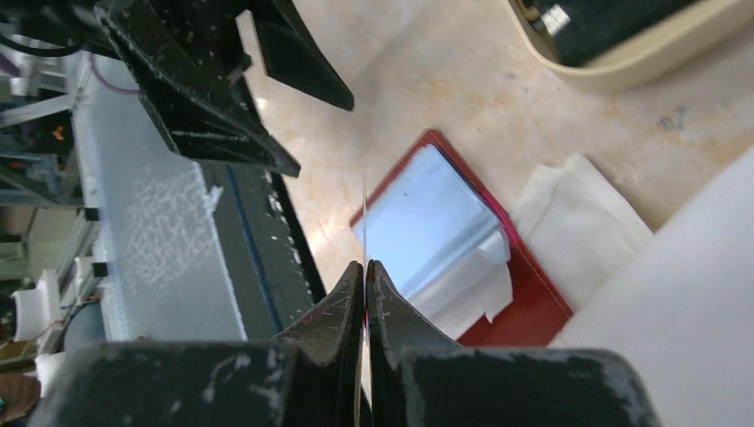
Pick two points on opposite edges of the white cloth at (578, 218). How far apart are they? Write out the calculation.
Physical size ≈ 5.2 cm
Endpoints: (536, 258), (612, 187)
Apparent size = √((612 − 536)² + (258 − 187)²) = 104 px
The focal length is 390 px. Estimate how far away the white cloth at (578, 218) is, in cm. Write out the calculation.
Depth = focal length × physical size ÷ apparent size = 390 × 5.2 ÷ 104 = 19.5 cm
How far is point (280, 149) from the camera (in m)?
0.228
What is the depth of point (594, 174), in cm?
19.2
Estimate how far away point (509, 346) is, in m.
0.214
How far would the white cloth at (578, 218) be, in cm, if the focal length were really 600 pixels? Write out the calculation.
Depth = focal length × physical size ÷ apparent size = 600 × 5.2 ÷ 104 = 30.0 cm
